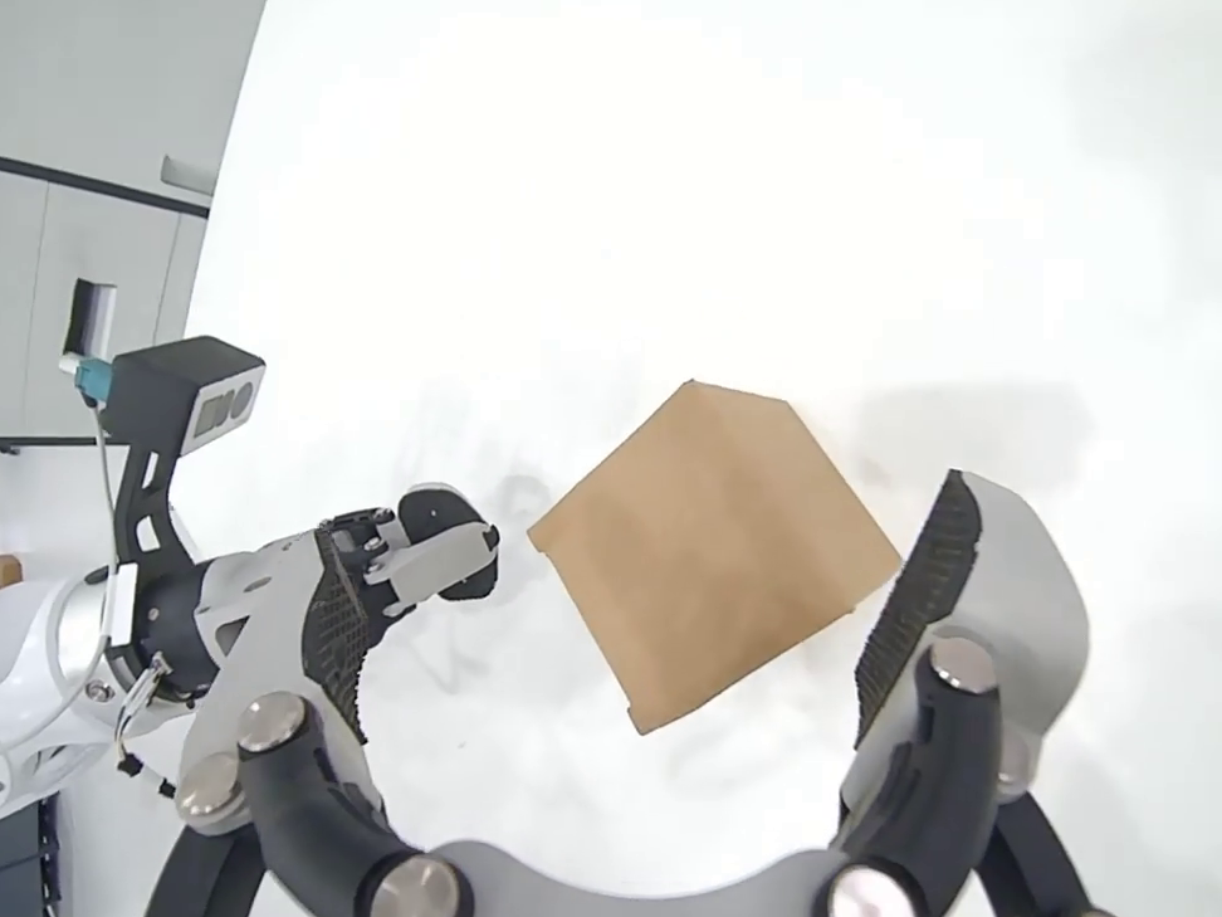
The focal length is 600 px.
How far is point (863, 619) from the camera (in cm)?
23.4
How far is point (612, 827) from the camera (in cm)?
31.1
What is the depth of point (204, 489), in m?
0.536
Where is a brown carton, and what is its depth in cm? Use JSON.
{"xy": [717, 536], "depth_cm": 17.4}
